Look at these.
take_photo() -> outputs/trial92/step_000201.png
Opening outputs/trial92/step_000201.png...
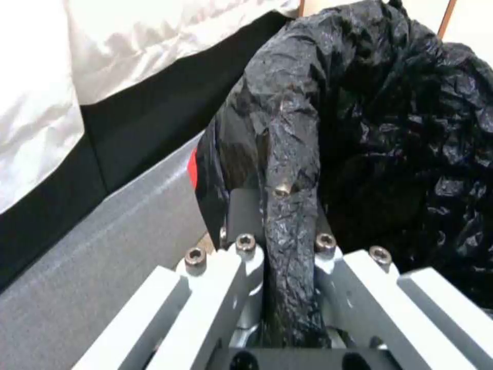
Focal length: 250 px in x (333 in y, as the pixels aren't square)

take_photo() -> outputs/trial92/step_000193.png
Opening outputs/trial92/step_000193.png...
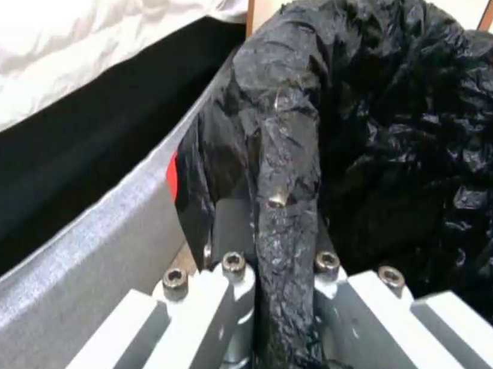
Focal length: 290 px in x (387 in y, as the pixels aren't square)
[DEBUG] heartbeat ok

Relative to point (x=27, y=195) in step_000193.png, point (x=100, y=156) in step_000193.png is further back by 0.076 m.
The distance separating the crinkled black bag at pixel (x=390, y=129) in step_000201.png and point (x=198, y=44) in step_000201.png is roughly 0.344 m.
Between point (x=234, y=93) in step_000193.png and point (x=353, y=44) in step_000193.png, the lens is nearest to point (x=234, y=93) in step_000193.png.
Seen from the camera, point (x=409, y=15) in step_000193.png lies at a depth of 0.180 m.
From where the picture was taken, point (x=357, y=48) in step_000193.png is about 0.168 m away.
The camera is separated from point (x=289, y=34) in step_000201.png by 0.128 m.
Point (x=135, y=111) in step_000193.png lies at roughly 0.437 m from the camera.
